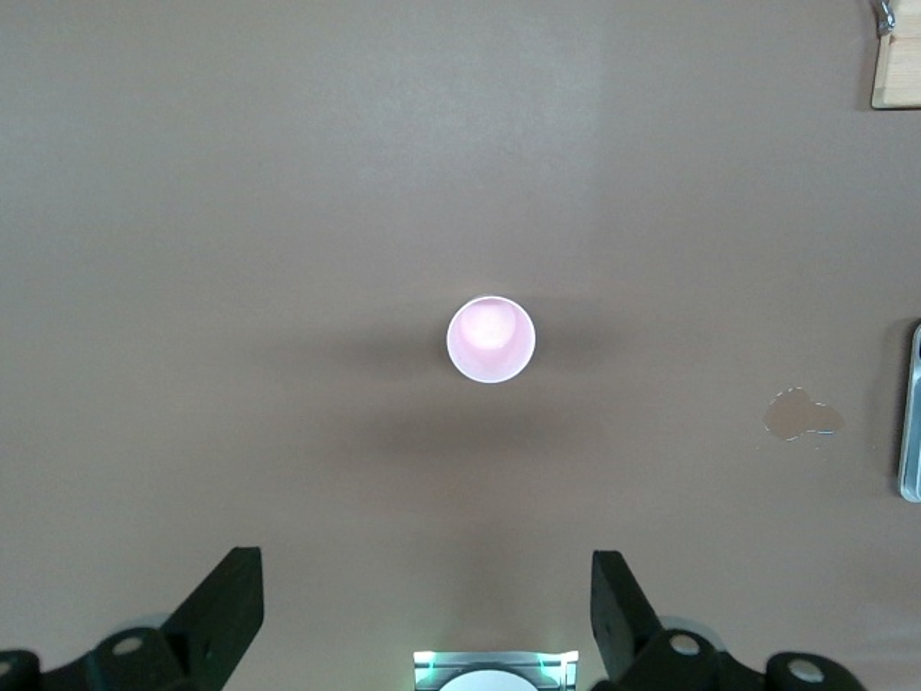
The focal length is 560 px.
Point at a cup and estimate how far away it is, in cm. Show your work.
Position in the image: (492, 339)
Edges: (446, 340), (536, 340)
Size in pixels = 536 - 446 = 90 px
Actual size ~ 8.9 cm
Depth = focal length * actual size / size in pixels = 560 * 8.9 / 90 = 55.4 cm
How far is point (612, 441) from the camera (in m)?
0.595
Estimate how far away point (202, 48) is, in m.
0.493
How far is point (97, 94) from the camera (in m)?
0.503
